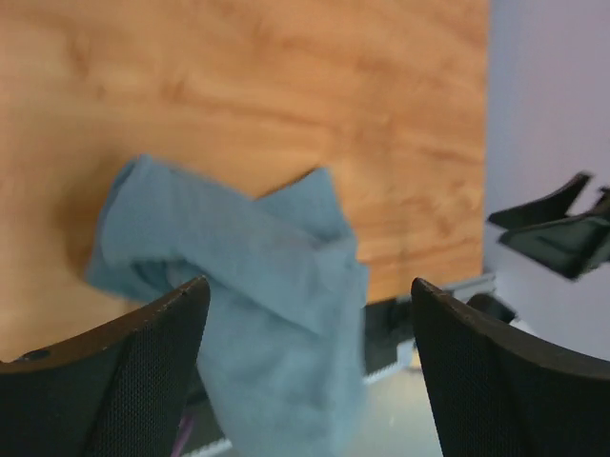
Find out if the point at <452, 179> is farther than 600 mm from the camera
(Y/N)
Y
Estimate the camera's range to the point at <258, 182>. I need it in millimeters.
roughly 454 mm
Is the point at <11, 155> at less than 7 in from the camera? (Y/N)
N
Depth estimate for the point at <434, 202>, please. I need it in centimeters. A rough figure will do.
roughly 71 cm
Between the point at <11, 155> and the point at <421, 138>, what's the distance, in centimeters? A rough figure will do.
roughly 59 cm
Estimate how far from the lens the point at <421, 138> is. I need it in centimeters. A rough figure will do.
roughly 67 cm
